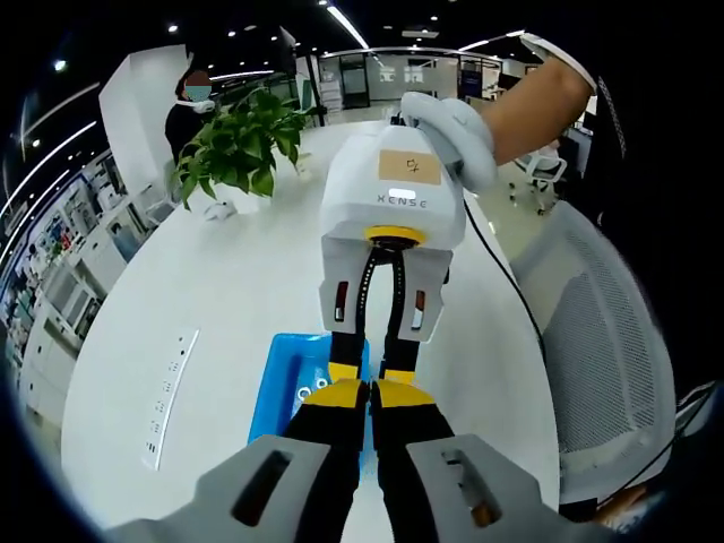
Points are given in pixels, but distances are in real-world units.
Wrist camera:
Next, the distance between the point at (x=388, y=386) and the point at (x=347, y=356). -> Around 5.4 centimetres.
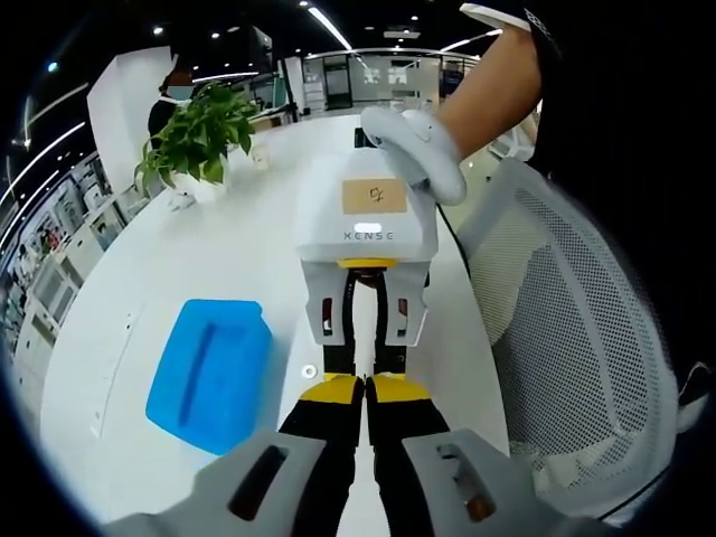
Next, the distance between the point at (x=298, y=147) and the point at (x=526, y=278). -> Around 94.2 centimetres.
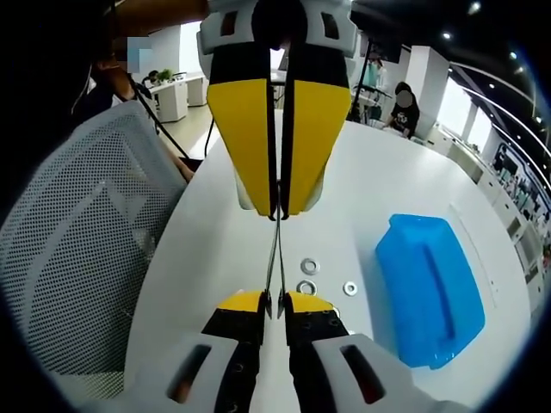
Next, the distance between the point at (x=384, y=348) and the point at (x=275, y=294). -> Around 12.5 centimetres.
